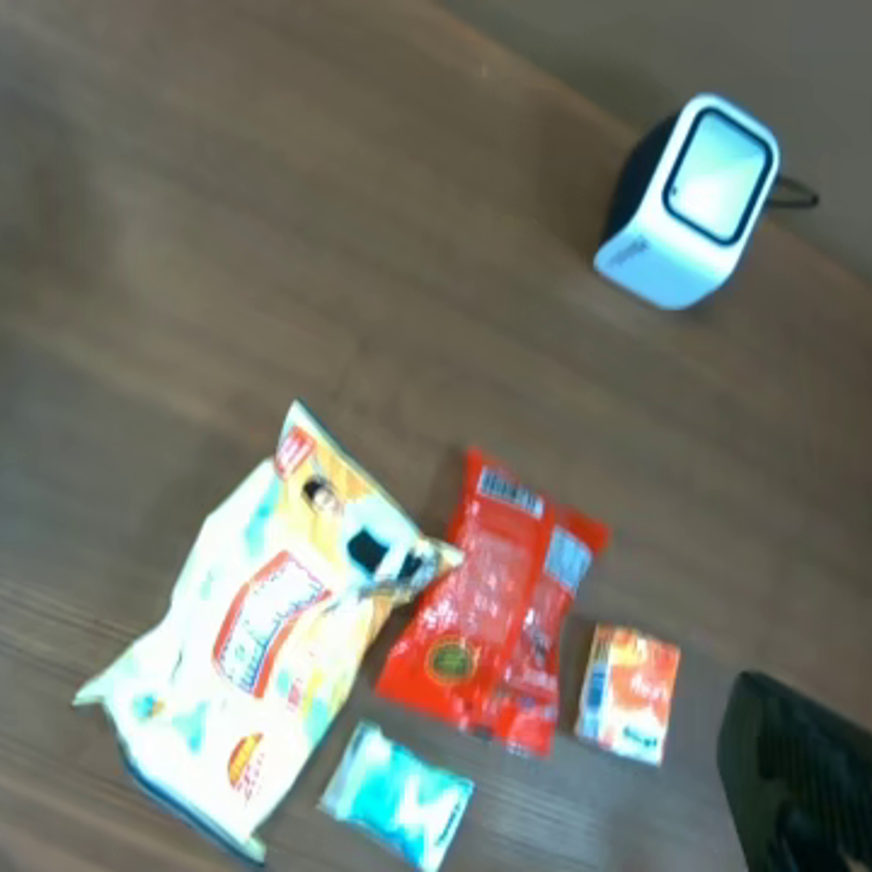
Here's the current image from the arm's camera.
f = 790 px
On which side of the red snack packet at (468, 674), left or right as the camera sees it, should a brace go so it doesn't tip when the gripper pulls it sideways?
left
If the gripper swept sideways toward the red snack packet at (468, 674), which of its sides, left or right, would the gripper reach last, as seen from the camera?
right
